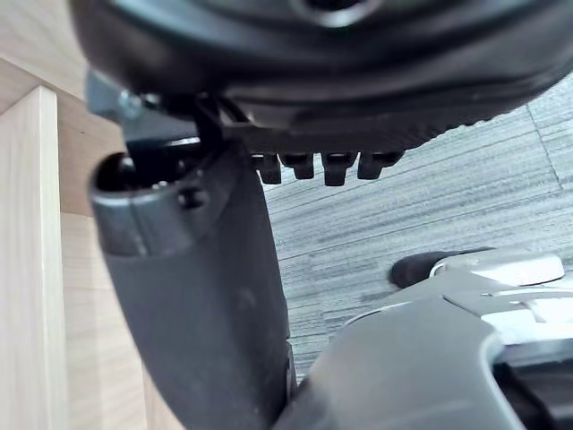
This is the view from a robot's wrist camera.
[request] Say the depth of the spot at pixel [22, 99]. Reply in plain English.
[reply] Approximately 29.1 centimetres.
[request] Does the spot at pixel [320, 413] lie beyond 5 centimetres of the camera? Yes or no?
[reply] yes
[request] Which of these is closer to the viewer: the spot at pixel [346, 143] or the spot at pixel [39, 383]? Reply in plain English.
[reply] The spot at pixel [346, 143] is in front.
